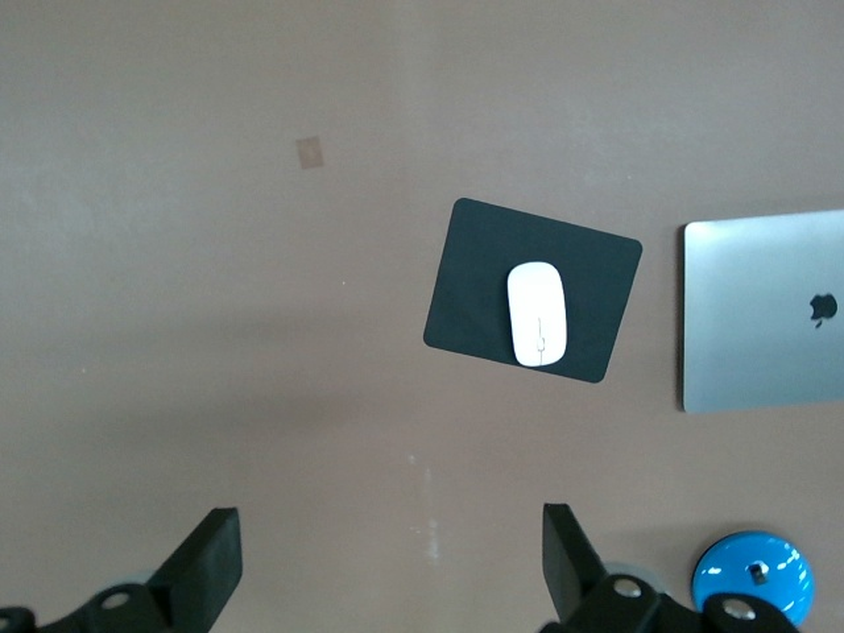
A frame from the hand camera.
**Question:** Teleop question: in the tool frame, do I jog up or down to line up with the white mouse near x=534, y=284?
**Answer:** You'd move up.

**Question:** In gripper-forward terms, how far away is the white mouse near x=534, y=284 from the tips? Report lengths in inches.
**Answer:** Approx. 14.9 in.

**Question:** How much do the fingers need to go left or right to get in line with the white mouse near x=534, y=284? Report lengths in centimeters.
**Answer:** Estimate: 12.3 cm to the right.

